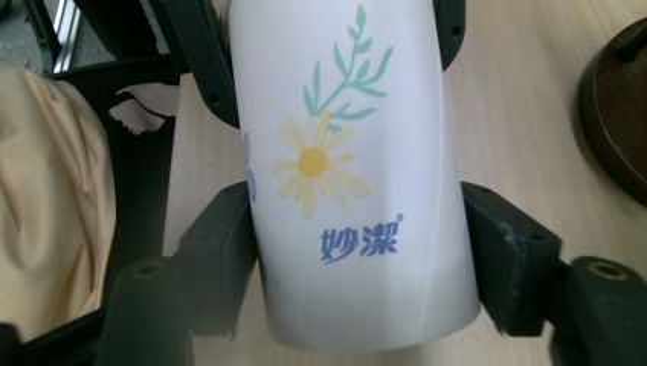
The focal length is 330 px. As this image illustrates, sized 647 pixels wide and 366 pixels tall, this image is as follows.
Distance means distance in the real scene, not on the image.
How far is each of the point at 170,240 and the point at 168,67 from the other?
0.283 metres

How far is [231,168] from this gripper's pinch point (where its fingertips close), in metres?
0.072

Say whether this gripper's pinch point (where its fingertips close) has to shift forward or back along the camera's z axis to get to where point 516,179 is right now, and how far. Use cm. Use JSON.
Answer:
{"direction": "forward", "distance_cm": 3.4}

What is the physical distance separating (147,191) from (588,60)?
27.7cm

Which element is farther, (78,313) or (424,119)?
(78,313)

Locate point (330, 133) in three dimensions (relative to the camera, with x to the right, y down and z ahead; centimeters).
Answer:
(0.1, -0.9, 5.9)

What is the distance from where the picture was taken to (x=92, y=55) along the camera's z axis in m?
1.099

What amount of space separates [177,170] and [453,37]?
0.132 metres

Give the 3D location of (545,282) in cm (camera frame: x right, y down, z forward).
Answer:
(4.2, 1.9, 6.2)

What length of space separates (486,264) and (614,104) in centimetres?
12.6

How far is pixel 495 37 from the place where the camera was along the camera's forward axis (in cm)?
17.0

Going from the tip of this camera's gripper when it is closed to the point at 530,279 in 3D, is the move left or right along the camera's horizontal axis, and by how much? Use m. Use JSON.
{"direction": "right", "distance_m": 0.030}

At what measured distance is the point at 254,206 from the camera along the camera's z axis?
0.072 meters

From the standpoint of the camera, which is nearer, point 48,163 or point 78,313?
point 78,313

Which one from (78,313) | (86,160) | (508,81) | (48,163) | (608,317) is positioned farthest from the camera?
(86,160)

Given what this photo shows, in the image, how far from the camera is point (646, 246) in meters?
0.133

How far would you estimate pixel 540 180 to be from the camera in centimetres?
14.5

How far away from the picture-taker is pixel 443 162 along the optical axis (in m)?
0.063

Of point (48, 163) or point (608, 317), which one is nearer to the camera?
point (608, 317)

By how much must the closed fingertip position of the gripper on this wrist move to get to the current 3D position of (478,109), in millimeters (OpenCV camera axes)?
(66, -44, 46)

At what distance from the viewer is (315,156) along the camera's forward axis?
0.196 ft

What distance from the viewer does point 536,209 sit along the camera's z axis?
5.56 inches

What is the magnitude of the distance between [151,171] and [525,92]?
0.245m

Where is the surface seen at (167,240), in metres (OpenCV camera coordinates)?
(-0.070, 0.025, 0.149)

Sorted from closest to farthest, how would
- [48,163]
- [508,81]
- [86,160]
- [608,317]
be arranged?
[608,317] < [508,81] < [48,163] < [86,160]

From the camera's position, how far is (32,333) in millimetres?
155

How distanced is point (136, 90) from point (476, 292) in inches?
12.54
